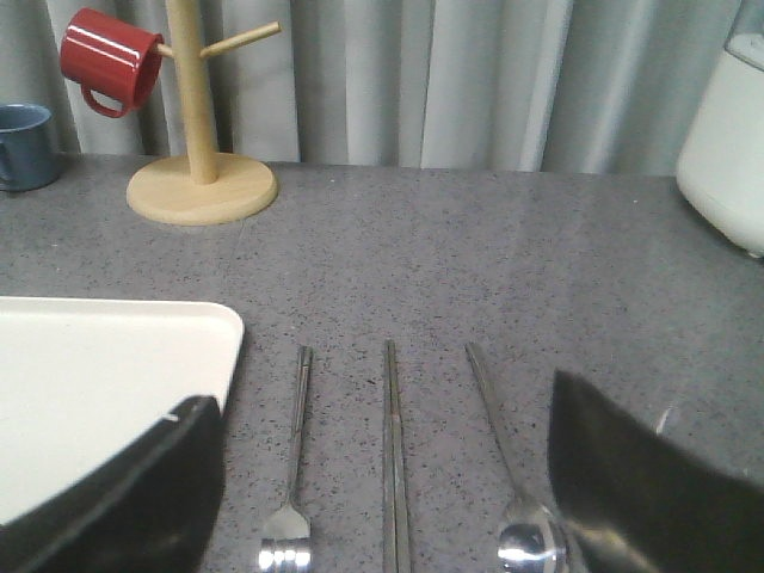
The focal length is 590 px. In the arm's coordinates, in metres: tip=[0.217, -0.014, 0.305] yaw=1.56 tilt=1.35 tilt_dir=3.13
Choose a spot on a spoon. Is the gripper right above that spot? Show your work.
Spoon: at (527, 529)
Spot straight below the gripper: below the image
Gap right in the image ~ 0.077 m
Gap up in the image ~ 0.110 m
Image right, in the arm's axes = (cos(yaw), sin(yaw)) = (cos(1.56), sin(1.56)) = (0.011, 1.000)
Image up, in the arm's axes = (-sin(yaw), cos(yaw)) = (-1.000, 0.011)
Move = gap right * image right + gap up * image up = 0.077 * (0.011, 1.000) + 0.110 * (-1.000, 0.011) = (-0.109, 0.078) m
New position = tip + move = (0.217, -0.014) + (-0.109, 0.078) = (0.108, 0.064) m
Length of the move = sqrt((-0.109)**2 + 0.078**2) = 0.134 m
Lined up (within 0.02 m)? 0.134 >= 0.02, so no
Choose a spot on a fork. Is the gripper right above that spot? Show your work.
Fork: at (296, 454)
Spot straight below the gripper: below the image
Gap right in the image ~ -0.052 m
Gap up in the image ~ 0.151 m
Image right, in the arm's axes = (cos(yaw), sin(yaw)) = (cos(1.56), sin(1.56)) = (0.011, 1.000)
Image up, in the arm's axes = (-sin(yaw), cos(yaw)) = (-1.000, 0.011)
Move = gap right * image right + gap up * image up = -0.052 * (0.011, 1.000) + 0.151 * (-1.000, 0.011) = (-0.152, -0.050) m
New position = tip + move = (0.217, -0.014) + (-0.152, -0.050) = (0.065, -0.064) m
Length of the move = sqrt((-0.152)**2 + (-0.050)**2) = 0.160 m
Lined up (within 0.02 m)? 0.160 >= 0.02, so no
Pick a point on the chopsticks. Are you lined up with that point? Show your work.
Chopsticks: at (393, 479)
Spot straight below the gripper: below the image
Gap right in the image ~ 0.006 m
Gap up in the image ~ 0.138 m
Image right, in the arm's axes = (cos(yaw), sin(yaw)) = (cos(1.56), sin(1.56)) = (0.011, 1.000)
Image up, in the arm's axes = (-sin(yaw), cos(yaw)) = (-1.000, 0.011)
Move = gap right * image right + gap up * image up = 0.006 * (0.011, 1.000) + 0.138 * (-1.000, 0.011) = (-0.138, 0.008) m
New position = tip + move = (0.217, -0.014) + (-0.138, 0.008) = (0.079, -0.006) m
Length of the move = sqrt((-0.138)**2 + 0.008**2) = 0.138 m
Lined up (within 0.02 m)? 0.138 >= 0.02, so no
